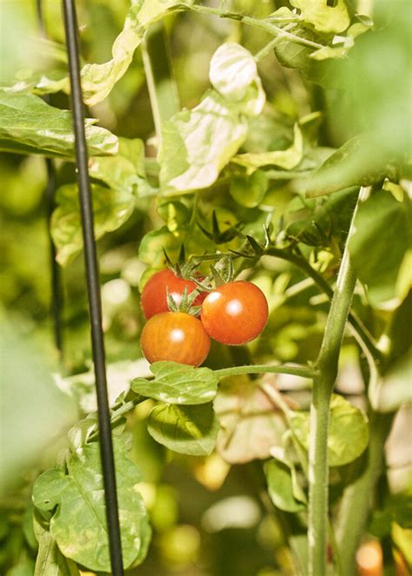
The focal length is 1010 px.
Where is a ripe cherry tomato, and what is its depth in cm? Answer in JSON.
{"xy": [175, 339], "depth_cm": 38.8}
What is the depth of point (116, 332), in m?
0.566
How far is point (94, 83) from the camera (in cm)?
39.2
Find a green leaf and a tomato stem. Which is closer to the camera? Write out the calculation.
Green leaf: pixel (211, 124), depth ≈ 42.1 cm
Tomato stem: pixel (256, 23), depth ≈ 37.5 cm
Compare the depths: 37.5 < 42.1
Closer to the camera: tomato stem
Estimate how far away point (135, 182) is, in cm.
46.9
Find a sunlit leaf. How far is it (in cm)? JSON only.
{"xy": [90, 507], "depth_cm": 37.9}
